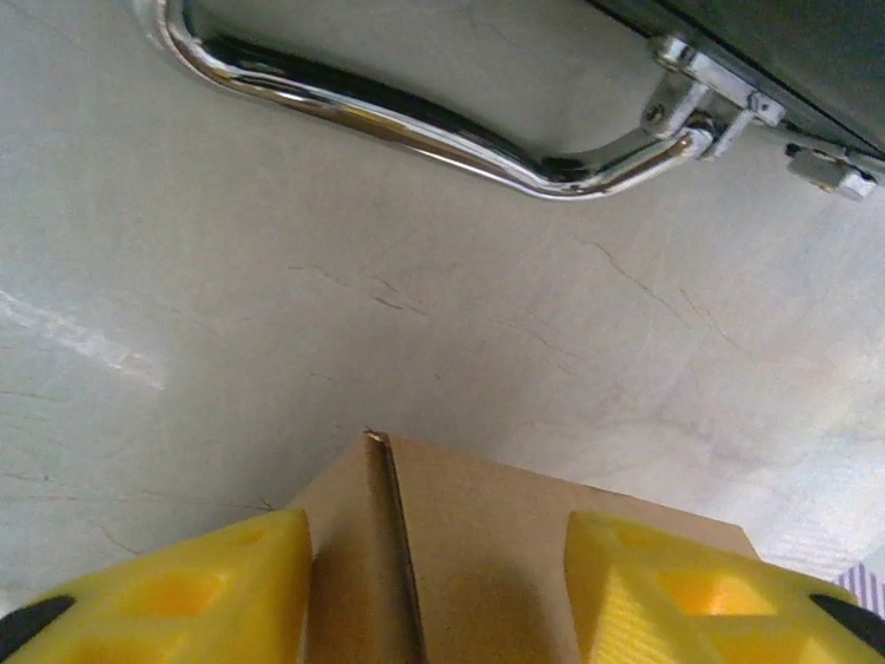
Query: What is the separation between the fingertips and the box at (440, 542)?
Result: ~0.001 metres
